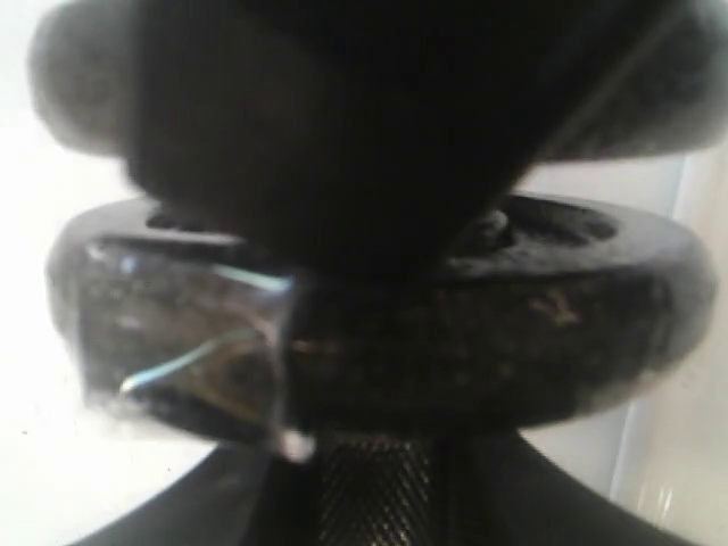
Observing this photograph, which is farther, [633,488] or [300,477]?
[633,488]

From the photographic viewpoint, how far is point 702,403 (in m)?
0.164

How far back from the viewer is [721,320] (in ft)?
0.543

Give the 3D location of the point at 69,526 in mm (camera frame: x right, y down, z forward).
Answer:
(-107, 102, 207)

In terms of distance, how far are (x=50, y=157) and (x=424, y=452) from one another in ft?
0.695

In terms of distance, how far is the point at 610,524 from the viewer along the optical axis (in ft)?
0.202

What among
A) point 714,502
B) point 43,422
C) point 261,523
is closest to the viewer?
point 261,523

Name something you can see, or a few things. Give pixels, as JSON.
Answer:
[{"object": "bar", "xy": [375, 489]}]

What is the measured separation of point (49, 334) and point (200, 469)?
0.570 ft

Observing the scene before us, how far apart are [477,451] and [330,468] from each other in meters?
0.021

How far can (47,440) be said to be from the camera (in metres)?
0.214

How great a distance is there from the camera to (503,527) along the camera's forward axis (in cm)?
6.1

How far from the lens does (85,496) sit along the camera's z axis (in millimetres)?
208

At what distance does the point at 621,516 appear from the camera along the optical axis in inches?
2.51

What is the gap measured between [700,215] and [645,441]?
69 mm

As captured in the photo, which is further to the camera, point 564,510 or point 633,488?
point 633,488

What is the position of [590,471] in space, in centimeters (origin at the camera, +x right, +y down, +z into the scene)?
(6.9, 6.7, 16.9)

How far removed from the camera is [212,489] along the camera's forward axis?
7.0cm
